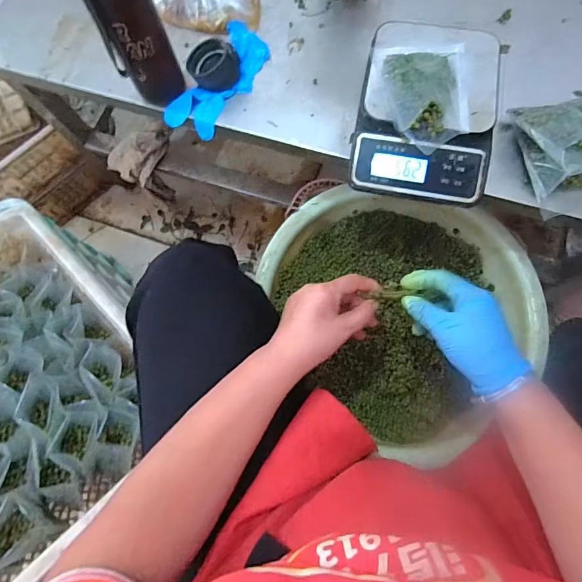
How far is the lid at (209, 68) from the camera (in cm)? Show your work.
Edges: (214, 37), (214, 93)
Actual size ≈ 7.1 cm
Apparent size = 93 − 37 = 56 px
Focal length ≈ 410 px
Distance from the camera = focal length × actual size ÷ apparent size = 410 × 7.1 ÷ 56 = 52.0 cm
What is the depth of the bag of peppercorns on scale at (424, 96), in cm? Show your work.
Edges: (427, 51), (427, 154)
Actual size ≈ 11.1 cm
Apparent size = 154 − 51 = 103 px
Distance from the camera = focal length × actual size ÷ apparent size = 410 × 11.1 ÷ 103 = 44.2 cm
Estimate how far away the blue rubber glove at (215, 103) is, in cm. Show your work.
Edges: (249, 28), (173, 128)
Actual size ≈ 16.7 cm
Apparent size = √((249 − 173)² + (128 − 28)²) = 126 px
Distance from the camera = focal length × actual size ÷ apparent size = 410 × 16.7 ÷ 126 = 54.3 cm
